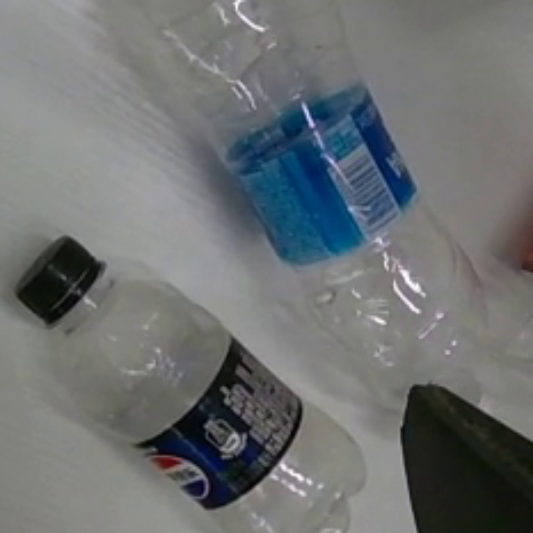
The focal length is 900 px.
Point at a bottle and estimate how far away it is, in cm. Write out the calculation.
Location: (149, 367)
Edge pixels: (144, 451), (237, 341)
Size in the image = √((237 − 144)² + (451 − 341)²) = 144 px
True size ≈ 5.3 cm
Depth = focal length × true size ÷ size in the image = 900 × 5.3 ÷ 144 = 33.1 cm
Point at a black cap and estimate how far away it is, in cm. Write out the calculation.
Location: (65, 271)
Edge pixels: (33, 310), (84, 249)
Size in the image = √((84 − 33)² + (310 − 249)²) = 80 px
True size ≈ 2.9 cm
Depth = focal length × true size ÷ size in the image = 900 × 2.9 ÷ 80 = 32.6 cm
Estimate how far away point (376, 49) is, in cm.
35.6
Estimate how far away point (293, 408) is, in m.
0.34
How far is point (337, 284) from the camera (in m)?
0.34
